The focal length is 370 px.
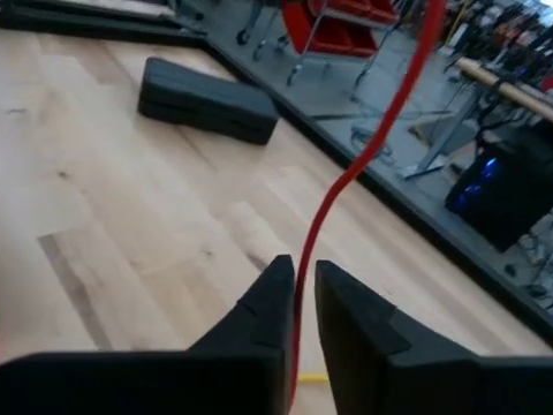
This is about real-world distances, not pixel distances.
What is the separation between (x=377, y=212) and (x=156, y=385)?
1.415 ft

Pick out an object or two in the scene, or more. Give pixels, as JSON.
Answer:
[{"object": "thin red strand", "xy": [362, 161]}]

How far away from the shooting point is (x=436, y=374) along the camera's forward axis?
4.6 centimetres

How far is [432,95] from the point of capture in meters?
4.27

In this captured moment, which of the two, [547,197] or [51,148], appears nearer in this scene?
[51,148]

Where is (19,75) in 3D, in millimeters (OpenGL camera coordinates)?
(-262, 134, -372)

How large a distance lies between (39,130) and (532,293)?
241.3 centimetres

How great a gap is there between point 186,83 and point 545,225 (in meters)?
2.88

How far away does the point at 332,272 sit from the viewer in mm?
94

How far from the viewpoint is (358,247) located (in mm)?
377

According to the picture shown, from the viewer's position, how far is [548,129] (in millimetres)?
2164

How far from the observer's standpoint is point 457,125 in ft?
8.54

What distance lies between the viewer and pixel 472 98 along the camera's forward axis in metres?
2.35

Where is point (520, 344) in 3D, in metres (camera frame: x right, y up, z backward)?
(0.236, -0.133, -0.361)

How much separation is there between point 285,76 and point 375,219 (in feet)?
9.60

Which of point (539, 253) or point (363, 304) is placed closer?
point (363, 304)

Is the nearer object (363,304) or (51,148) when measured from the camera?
(363,304)

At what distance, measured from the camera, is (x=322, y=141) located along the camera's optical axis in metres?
0.51
